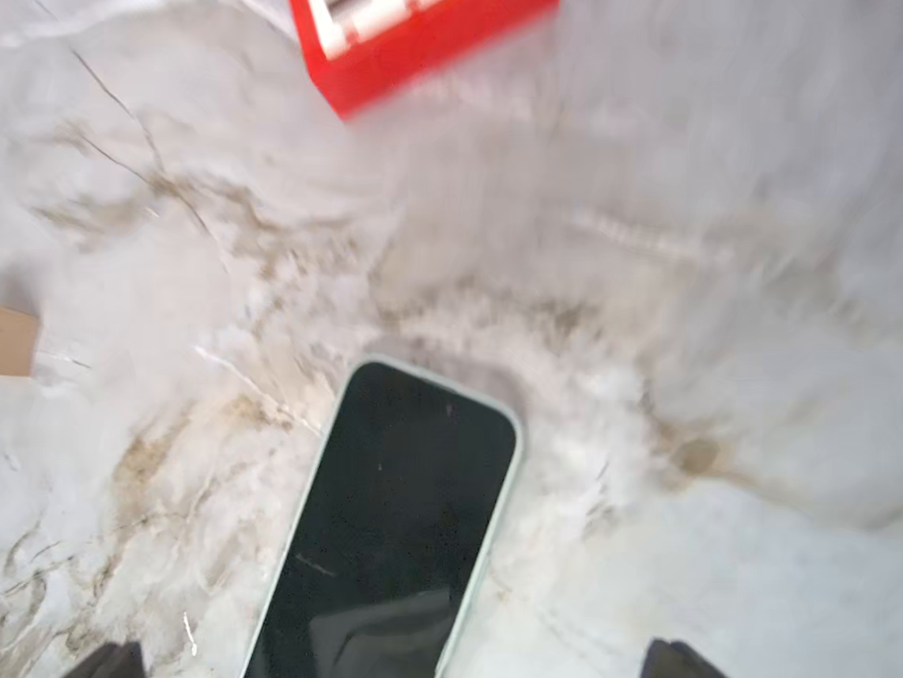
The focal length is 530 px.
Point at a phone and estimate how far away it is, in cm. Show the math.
Position in the image: (416, 465)
Endpoints: (284, 557), (460, 620)
Apparent size = sqrt((460 - 284)**2 + (620 - 557)**2) = 187 px
Real size ~ 7.4 cm
Depth = focal length * real size / apparent size = 530 * 7.4 / 187 = 21.0 cm
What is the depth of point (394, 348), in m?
0.216
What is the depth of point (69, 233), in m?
0.275
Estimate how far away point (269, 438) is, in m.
0.229
